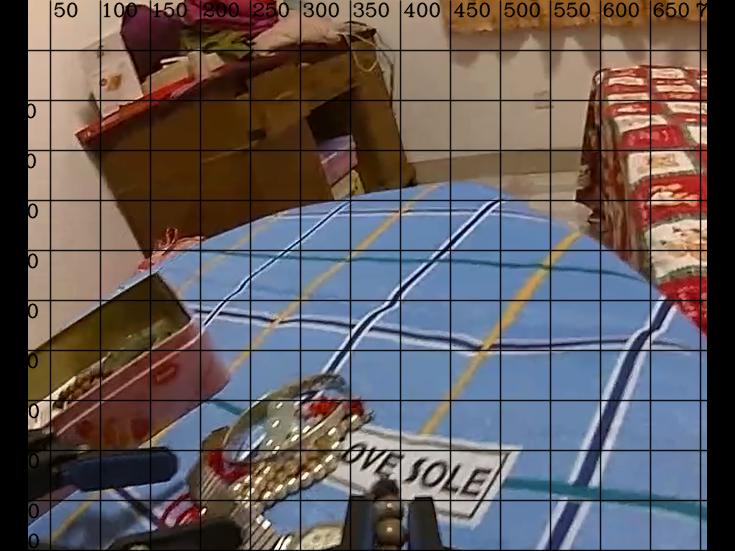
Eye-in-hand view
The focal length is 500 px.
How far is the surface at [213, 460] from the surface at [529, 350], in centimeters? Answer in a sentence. The Euclidean distance from the surface at [213, 460] to the surface at [529, 350] measures 16.2 centimetres.
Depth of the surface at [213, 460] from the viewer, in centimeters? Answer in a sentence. The surface at [213, 460] has a depth from the camera of 22.4 centimetres.
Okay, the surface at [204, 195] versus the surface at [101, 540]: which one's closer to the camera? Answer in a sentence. Between the surface at [204, 195] and the surface at [101, 540], the one closer to the camera is the surface at [101, 540].
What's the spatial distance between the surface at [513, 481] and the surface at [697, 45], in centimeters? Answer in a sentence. The direct distance between the surface at [513, 481] and the surface at [697, 45] works out to 224.6 centimetres.
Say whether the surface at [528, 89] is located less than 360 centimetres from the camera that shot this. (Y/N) Y.
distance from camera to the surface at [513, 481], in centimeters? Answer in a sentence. The depth at the surface at [513, 481] is 16.2 centimetres.
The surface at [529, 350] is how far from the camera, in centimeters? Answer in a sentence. Measured from the camera, the surface at [529, 350] is 22.5 centimetres away.
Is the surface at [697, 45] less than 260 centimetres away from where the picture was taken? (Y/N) Y.
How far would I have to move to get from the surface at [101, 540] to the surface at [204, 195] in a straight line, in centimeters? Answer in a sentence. The distance separating the surface at [101, 540] and the surface at [204, 195] is roughly 127.1 centimetres.
